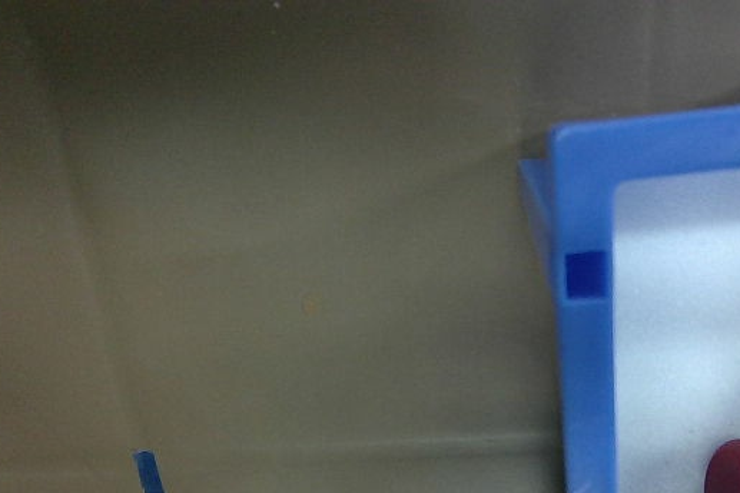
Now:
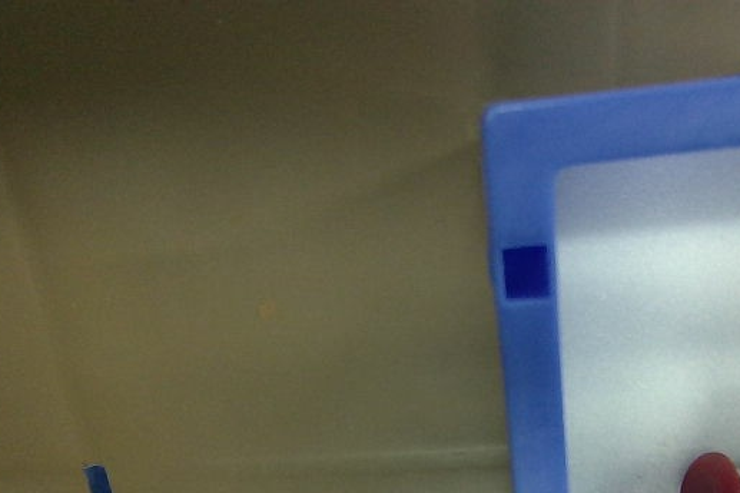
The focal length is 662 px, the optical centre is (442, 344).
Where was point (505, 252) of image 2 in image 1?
[568, 257]
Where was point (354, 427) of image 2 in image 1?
[392, 415]
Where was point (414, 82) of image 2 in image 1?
[455, 87]
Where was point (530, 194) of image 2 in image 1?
[592, 205]
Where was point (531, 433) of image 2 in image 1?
[586, 420]
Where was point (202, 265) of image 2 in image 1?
[250, 261]
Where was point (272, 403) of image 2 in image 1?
[315, 392]
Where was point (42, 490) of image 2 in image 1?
[94, 474]
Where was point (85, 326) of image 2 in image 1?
[138, 318]
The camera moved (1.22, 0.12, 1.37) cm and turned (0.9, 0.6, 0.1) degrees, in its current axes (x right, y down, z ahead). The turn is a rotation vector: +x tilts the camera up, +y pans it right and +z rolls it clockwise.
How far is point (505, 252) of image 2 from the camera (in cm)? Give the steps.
Same point in image 1: (568, 257)
Lens distortion: small
Corrected for the turn = (568, 257) rotated by (-0.9, -0.6, -0.1) degrees = (560, 268)
Parallax in x = 560 - 505 = 55 px
Pixels from centre = 560 - 442 = 118 px
Depth = (focal length × move right - pixels from centre × move ahead) / parallax = (662 × 1.22 - 118 × 1.37) / 55 = (807.64 - 161.66) / 55 = 645.98 / 55 = 11.7 cm
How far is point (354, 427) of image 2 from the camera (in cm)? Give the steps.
Same point in image 1: (392, 415)
Lens distortion: small
Corrected for the turn = (392, 415) rotated by (-0.9, -0.6, -0.1) degrees = (385, 426)
Parallax in x = 385 - 354 = 31 px
Pixels from centre = 385 - 442 = -57 px
Depth = (focal length × move right - pixels from centre × move ahead) / parallax = (662 × 1.22 - (-57) × 1.37) / 31 = (807.64 - (-78.09)) / 31 = 885.73 / 31 = 28.6 cm
